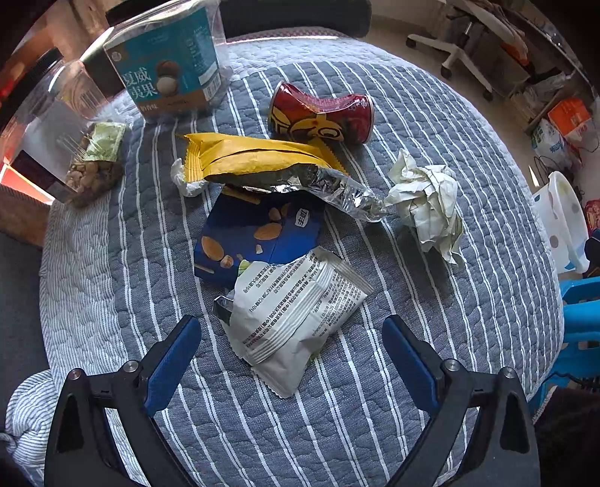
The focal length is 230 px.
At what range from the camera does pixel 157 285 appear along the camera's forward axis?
0.499 ft

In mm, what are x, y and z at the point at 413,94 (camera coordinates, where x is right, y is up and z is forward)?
(153, 201, 213)

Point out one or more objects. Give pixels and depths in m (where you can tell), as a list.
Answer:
- teal label [168,67]
- white wrapper [296,311]: 0.125 m

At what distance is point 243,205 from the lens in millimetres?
143

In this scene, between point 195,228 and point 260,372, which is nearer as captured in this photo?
point 260,372

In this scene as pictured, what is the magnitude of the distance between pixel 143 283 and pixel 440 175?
0.225 m

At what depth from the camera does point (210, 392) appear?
0.133m

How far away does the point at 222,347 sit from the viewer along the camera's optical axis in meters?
0.141

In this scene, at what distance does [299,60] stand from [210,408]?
1.206 feet

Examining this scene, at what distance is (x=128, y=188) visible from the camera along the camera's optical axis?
171 mm

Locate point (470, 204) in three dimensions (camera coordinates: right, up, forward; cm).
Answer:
(17.7, 4.8, 17.7)

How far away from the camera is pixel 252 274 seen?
12.4 cm

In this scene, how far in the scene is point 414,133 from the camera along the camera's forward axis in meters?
0.199

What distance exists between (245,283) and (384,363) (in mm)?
111

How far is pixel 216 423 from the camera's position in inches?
4.92

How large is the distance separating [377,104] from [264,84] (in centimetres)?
12.6

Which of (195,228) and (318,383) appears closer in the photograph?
(318,383)

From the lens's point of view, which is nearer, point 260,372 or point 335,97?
point 260,372
